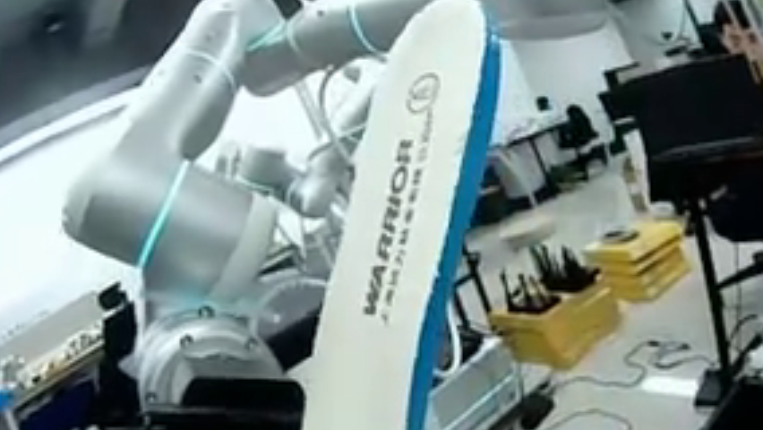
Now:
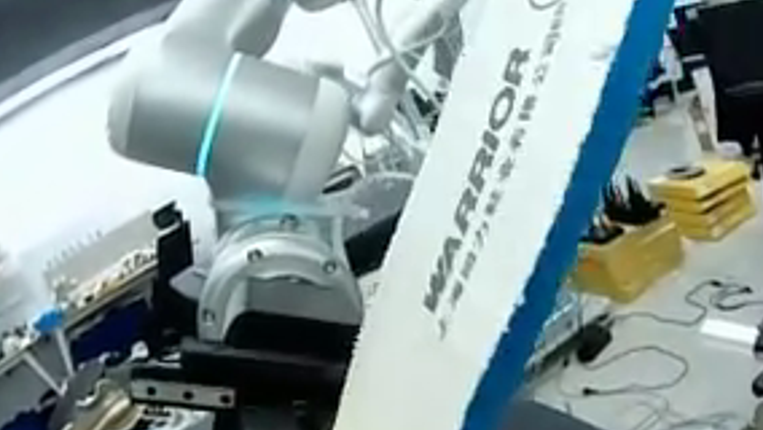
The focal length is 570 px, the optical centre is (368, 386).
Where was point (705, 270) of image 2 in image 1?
[642, 330]
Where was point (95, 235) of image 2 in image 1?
[41, 315]
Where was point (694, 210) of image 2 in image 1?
[629, 273]
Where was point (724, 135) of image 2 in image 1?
[655, 196]
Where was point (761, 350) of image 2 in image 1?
[701, 404]
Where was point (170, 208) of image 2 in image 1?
[115, 289]
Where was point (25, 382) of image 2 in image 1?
out of view
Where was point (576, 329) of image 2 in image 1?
[518, 399]
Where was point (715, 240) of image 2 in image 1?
[651, 300]
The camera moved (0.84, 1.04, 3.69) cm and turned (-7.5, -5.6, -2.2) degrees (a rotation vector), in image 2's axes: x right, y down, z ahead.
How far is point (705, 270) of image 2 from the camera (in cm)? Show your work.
Match in image 1: (642, 330)
Lens distortion: too large to triangulate
Estimated depth ≈ 200.5 cm
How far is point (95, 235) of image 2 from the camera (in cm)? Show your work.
Match in image 1: (41, 315)
Lens distortion: too large to triangulate
Estimated depth ≈ 417.7 cm
